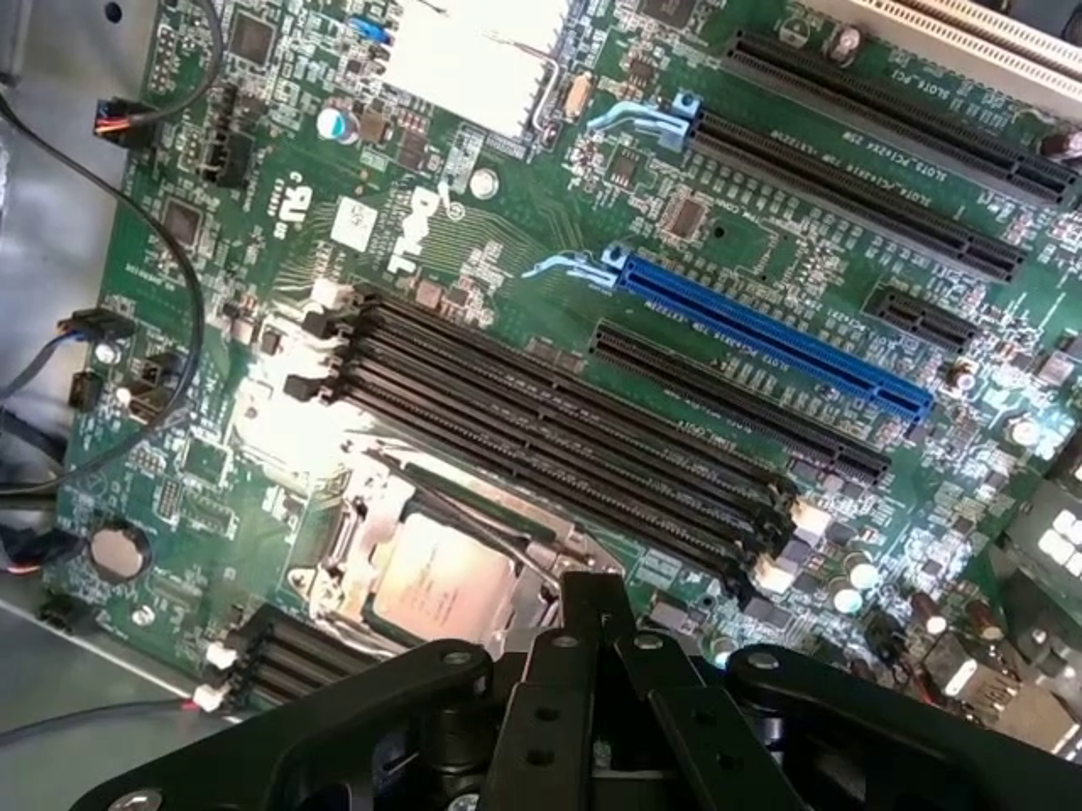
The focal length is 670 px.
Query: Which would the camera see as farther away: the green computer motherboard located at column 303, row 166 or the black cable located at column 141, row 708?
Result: The black cable
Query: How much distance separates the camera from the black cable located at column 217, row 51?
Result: Approx. 18.0 centimeters
